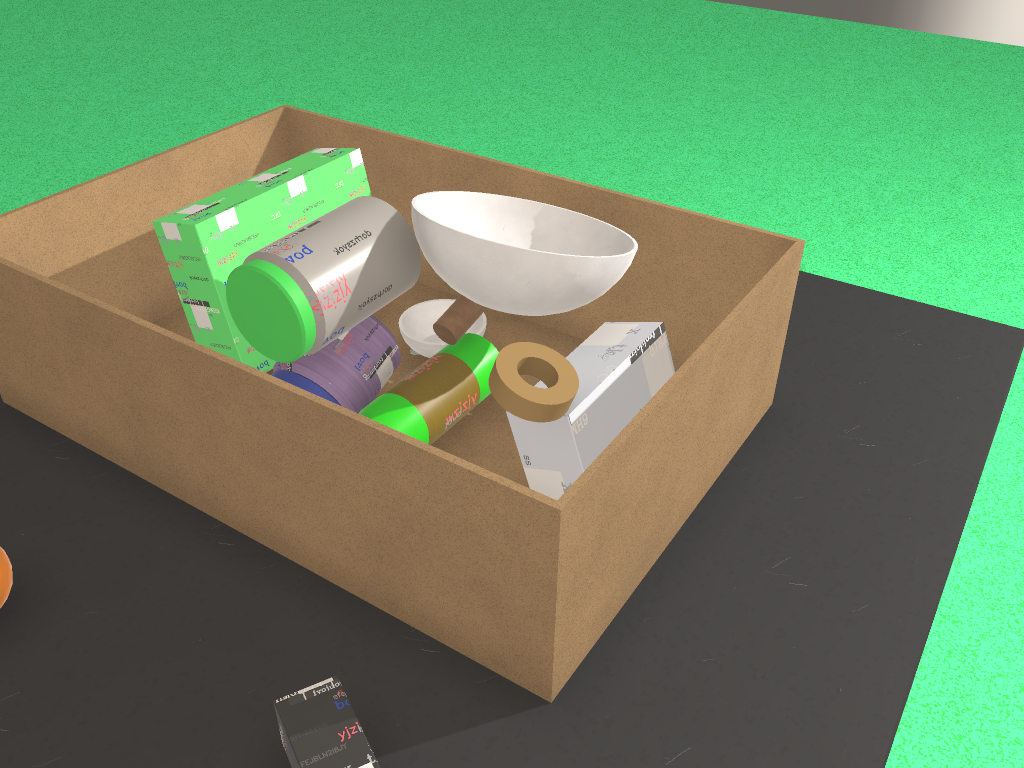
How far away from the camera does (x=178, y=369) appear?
2.254 ft

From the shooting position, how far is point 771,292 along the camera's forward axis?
765mm

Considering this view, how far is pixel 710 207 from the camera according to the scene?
2.877m

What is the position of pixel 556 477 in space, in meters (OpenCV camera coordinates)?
(0.034, 0.072, 0.741)

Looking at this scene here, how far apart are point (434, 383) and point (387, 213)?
0.148 m

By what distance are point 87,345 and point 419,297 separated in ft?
1.276

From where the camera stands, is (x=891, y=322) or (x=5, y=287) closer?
(x=5, y=287)

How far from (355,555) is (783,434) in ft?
1.343

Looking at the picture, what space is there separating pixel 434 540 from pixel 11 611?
32.5 centimetres

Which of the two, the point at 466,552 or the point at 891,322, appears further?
the point at 891,322

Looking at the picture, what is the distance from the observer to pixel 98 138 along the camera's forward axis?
3.300 meters

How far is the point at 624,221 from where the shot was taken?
2.916 feet

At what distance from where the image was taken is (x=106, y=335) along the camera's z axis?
722 mm

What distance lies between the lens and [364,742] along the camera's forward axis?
0.552m

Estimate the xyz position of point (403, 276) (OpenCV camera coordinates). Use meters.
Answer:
(-0.089, -0.089, 0.789)

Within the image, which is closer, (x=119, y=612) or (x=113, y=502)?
(x=119, y=612)

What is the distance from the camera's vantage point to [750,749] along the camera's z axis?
1.970 ft
